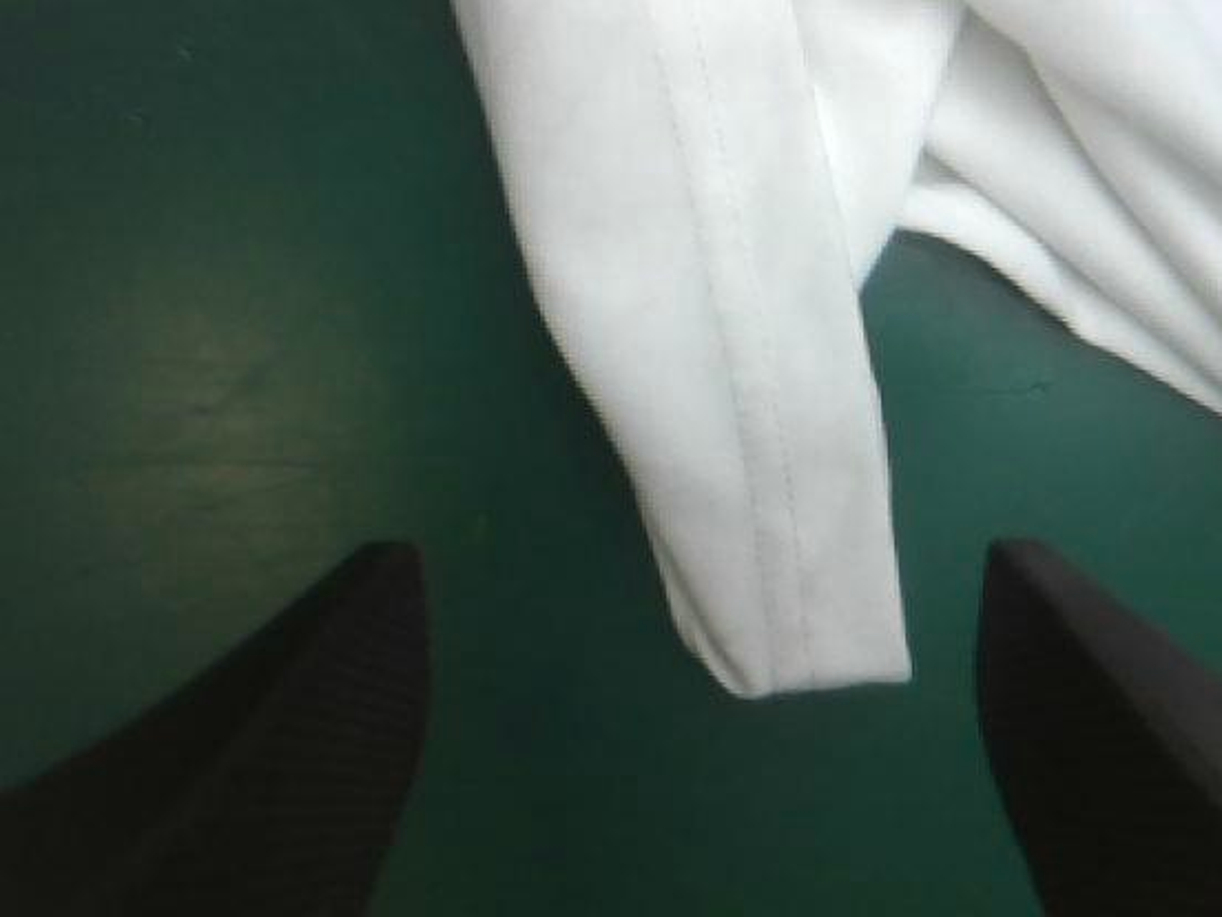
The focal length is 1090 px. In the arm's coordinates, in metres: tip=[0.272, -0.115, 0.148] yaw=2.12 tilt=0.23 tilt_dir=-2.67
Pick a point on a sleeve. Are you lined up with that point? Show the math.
Sleeve: at (762, 497)
Going straight down, the gripper lands at: (703, 499)
Gap right in the picture ≈ 0.009 m
Gap up in the picture ≈ 0.000 m
Picture right, in the arm's axes = (cos(yaw), sin(yaw)) = (cos(2.12), sin(2.12)) = (-0.522, 0.853)
Picture up, in the arm's axes = (-sin(yaw), cos(yaw)) = (-0.853, -0.522)
Move = gap right × picture right + gap up × picture up = 0.009 × (-0.522, 0.853) + 0.000 × (-0.853, -0.522) = (-0.005, 0.008) m
Goal = tip + move = (0.272, -0.115) + (-0.005, 0.008) = (0.267, -0.107) m
Length of the move = √((-0.005)² + 0.008²) = 0.009 m
Lined up (within 0.02 m)? 0.009 < 0.02, so yes
